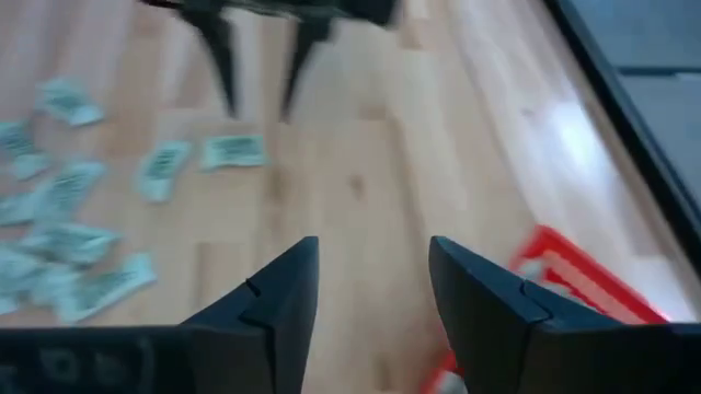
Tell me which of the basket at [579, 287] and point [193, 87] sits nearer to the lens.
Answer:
basket at [579, 287]
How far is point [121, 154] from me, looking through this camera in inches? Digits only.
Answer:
11.2
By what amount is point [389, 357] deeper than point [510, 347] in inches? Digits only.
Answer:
6.8
